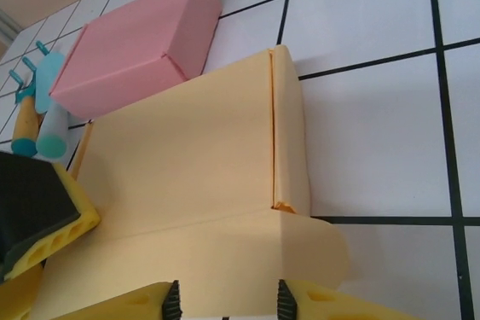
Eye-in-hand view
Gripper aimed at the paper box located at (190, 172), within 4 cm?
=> yes
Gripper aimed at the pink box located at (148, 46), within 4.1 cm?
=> no
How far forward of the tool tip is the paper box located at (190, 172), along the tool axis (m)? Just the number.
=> 0.093
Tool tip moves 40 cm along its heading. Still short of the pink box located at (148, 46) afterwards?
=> no
